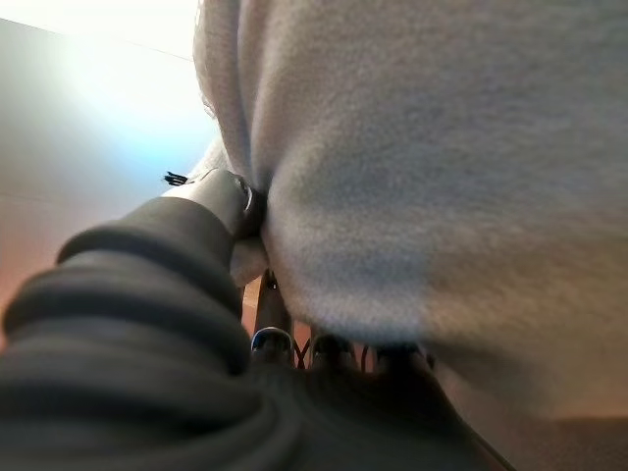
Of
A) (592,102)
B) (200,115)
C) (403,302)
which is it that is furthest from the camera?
(200,115)

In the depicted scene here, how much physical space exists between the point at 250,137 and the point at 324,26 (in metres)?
0.04

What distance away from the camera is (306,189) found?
83 millimetres

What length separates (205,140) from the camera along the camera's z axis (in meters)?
0.70

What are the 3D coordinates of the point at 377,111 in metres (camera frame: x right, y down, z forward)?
(0.018, -0.023, 0.066)

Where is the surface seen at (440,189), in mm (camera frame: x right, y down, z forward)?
(31, -6, 63)

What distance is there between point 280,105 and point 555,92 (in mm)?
58

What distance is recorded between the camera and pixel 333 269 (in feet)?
0.27

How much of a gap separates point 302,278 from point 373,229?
2.8cm

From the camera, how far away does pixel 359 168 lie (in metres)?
0.07

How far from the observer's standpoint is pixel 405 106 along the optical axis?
6.2 centimetres

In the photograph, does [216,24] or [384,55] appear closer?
[384,55]

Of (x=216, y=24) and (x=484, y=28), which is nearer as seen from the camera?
(x=484, y=28)

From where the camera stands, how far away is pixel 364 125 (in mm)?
68

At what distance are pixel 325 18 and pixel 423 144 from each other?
35 millimetres

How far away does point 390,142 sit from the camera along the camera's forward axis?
66mm

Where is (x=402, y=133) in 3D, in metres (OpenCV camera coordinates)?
(0.023, -0.018, 0.064)

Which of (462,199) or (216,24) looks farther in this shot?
(216,24)

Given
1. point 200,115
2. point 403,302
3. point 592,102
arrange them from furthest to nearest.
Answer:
point 200,115
point 403,302
point 592,102

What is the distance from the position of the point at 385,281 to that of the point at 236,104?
0.234ft

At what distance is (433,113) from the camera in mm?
60

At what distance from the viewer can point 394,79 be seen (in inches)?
2.45

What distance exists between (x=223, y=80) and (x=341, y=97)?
0.154 feet
